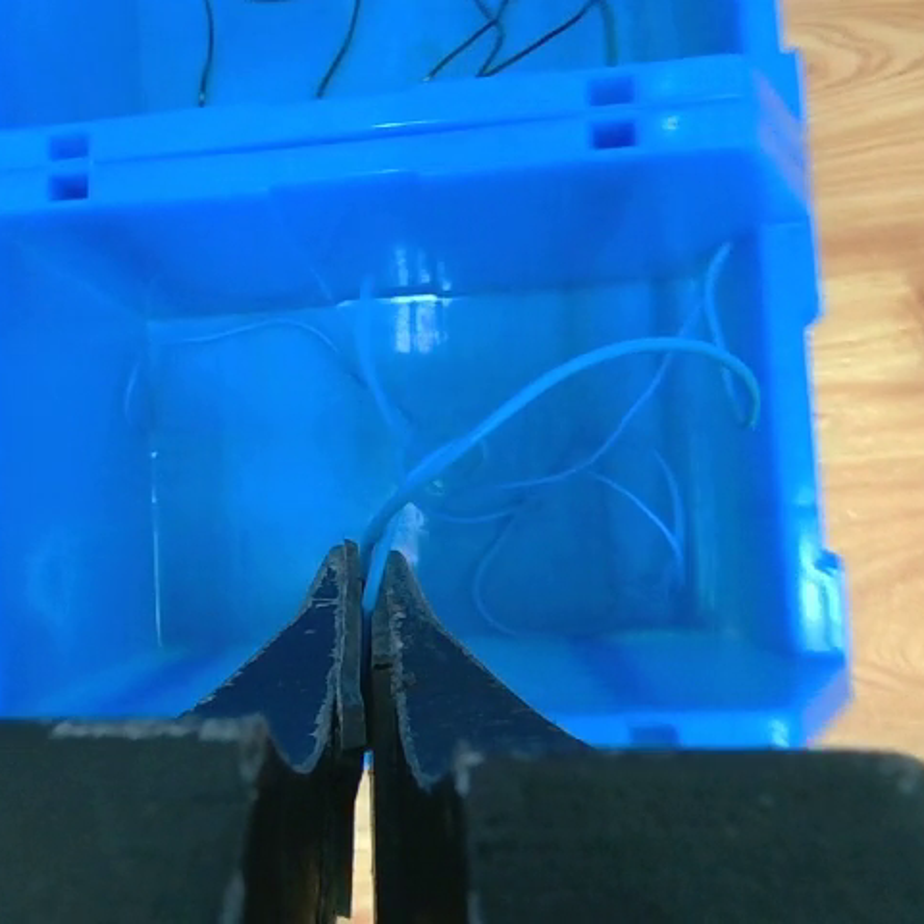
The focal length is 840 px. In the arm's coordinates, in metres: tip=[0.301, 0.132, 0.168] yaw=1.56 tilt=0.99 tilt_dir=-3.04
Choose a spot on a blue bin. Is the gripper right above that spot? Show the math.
Blue bin: at (237, 322)
Where the gripper would land: (435, 558)
Error right in the image ≈ -0.075 m
Error up in the image ≈ 0.087 m
Image right, in the arm's axes = (cos(yaw), sin(yaw)) = (cos(1.56), sin(1.56)) = (0.011, 1.000)
Image up, in the arm's axes = (-sin(yaw), cos(yaw)) = (-1.000, 0.011)
Move = error right × image right + error up × image up = -0.075 × (0.011, 1.000) + 0.087 × (-1.000, 0.011) = (-0.088, -0.074) m
Target = tip + move = (0.301, 0.132) + (-0.088, -0.074) = (0.213, 0.058) m
Distance to move = √((-0.088)² + (-0.074)²) = 0.115 m
Lined up (within 0.02 m)? 0.115 ≥ 0.02, so no
